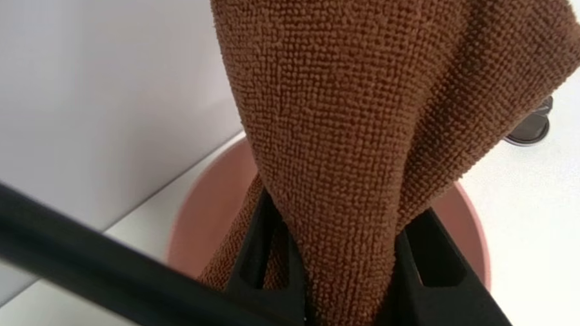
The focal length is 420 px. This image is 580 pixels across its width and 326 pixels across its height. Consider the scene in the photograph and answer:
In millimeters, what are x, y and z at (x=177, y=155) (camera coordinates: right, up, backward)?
(-76, 5, -285)

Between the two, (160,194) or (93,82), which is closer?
(93,82)

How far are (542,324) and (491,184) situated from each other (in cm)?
9.0

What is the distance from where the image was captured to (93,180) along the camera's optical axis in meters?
0.250

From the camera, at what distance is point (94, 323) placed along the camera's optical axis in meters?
0.269

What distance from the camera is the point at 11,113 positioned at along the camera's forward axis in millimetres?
186

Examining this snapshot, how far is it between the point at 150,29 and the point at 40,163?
90 millimetres

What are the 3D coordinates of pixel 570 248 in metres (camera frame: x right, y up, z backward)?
(0.173, -0.053, -0.249)

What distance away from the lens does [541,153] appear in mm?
277

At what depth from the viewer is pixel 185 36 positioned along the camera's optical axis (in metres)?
0.216

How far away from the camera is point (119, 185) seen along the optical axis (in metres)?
0.268

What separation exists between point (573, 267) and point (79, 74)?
29.3cm

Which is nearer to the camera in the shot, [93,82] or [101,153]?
[93,82]

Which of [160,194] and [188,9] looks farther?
[160,194]

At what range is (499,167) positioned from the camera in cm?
27.7

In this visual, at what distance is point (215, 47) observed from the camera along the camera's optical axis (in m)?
0.235

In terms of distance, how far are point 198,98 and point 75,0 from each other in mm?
96

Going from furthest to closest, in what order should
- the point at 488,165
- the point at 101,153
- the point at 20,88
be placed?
the point at 488,165
the point at 101,153
the point at 20,88

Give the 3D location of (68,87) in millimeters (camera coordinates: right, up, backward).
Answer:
(-102, 35, -194)

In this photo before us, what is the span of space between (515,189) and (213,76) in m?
0.207

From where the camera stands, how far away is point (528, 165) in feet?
0.902

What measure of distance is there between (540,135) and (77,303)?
13.18 inches

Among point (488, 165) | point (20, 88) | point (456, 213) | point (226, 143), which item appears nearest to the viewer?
point (20, 88)
